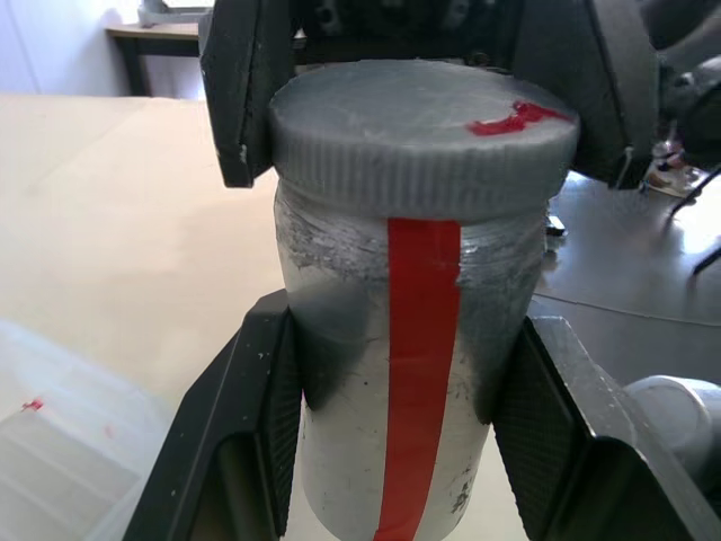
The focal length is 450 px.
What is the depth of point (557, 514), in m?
0.063
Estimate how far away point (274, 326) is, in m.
0.075
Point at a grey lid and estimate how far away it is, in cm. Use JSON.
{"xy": [374, 135], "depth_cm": 5.6}
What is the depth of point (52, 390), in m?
0.198
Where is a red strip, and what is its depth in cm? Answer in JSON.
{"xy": [530, 113], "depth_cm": 6.3}
